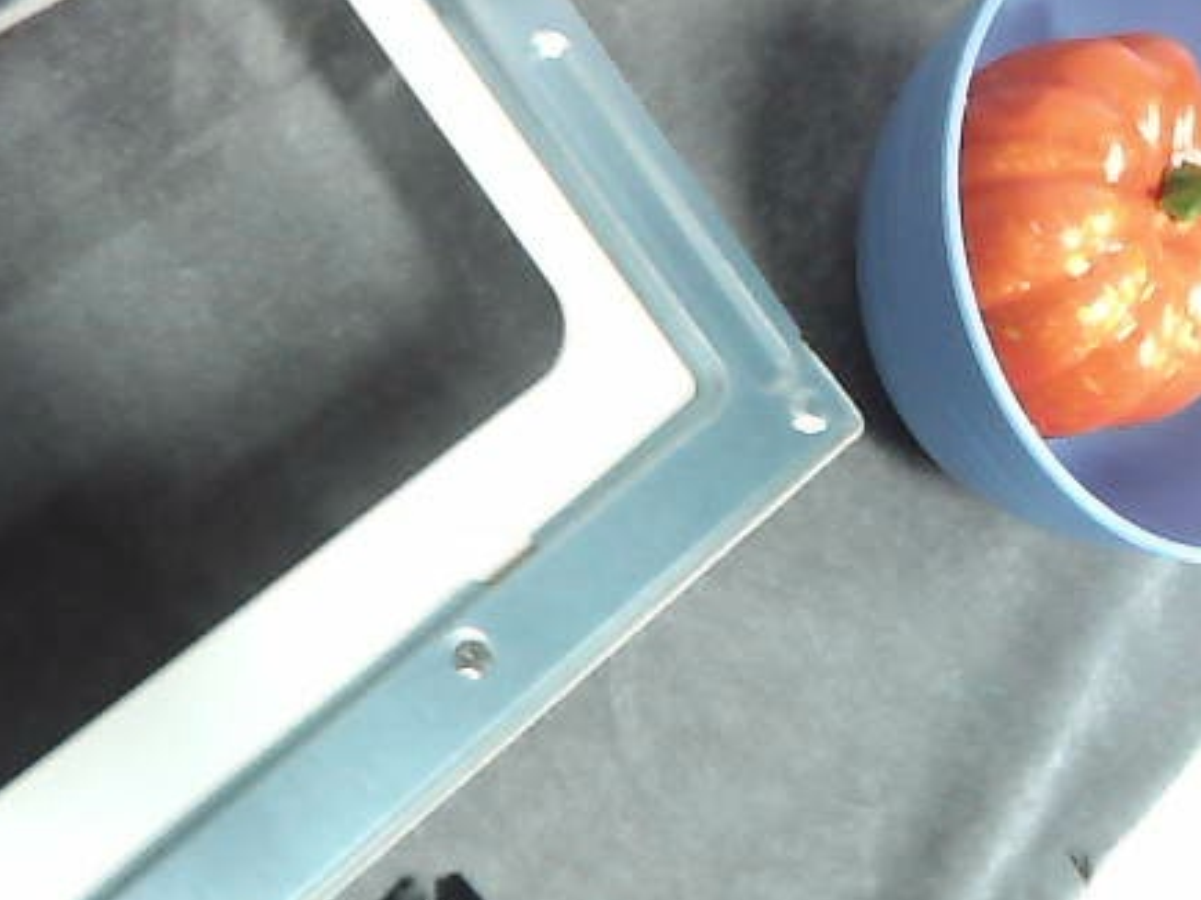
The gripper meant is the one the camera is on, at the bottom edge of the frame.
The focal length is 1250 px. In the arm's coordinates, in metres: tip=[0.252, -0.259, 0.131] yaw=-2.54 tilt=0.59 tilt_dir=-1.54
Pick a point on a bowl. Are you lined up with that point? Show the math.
Bowl: at (1194, 487)
Spot straight below the gripper: (293, 842)
Gap right in the image ≈ 0.213 m
Gap up in the image ≈ 0.075 m
Image right, in the arm's axes = (cos(yaw), sin(yaw)) = (cos(-2.54), sin(-2.54)) = (-0.824, -0.566)
Image up, in the arm's axes = (-sin(yaw), cos(yaw)) = (0.566, -0.824)
Move = gap right · image right + gap up · image up = 0.213 · (-0.824, -0.566) + 0.075 · (0.566, -0.824) = (-0.133, -0.182) m
Target = tip + move = (0.252, -0.259) + (-0.133, -0.182) = (0.119, -0.441) m
Length of the move = √((-0.133)² + (-0.182)²) = 0.225 m
Lined up (within 0.02 m)? 0.225 ≥ 0.02, so no
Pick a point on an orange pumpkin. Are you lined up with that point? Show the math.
Orange pumpkin: at (1119, 200)
Spot straight below the gripper: (293, 842)
Gap right in the image ≈ 0.160 m
Gap up in the image ≈ 0.122 m
Image right, in the arm's axes = (cos(yaw), sin(yaw)) = (cos(-2.54), sin(-2.54)) = (-0.824, -0.566)
Image up, in the arm's axes = (-sin(yaw), cos(yaw)) = (0.566, -0.824)
Move = gap right · image right + gap up · image up = 0.160 · (-0.824, -0.566) + 0.122 · (0.566, -0.824) = (-0.063, -0.191) m
Target = tip + move = (0.252, -0.259) + (-0.063, -0.191) = (0.189, -0.450) m
Length of the move = √((-0.063)² + (-0.191)²) = 0.201 m
Lined up (within 0.02 m)? 0.201 ≥ 0.02, so no
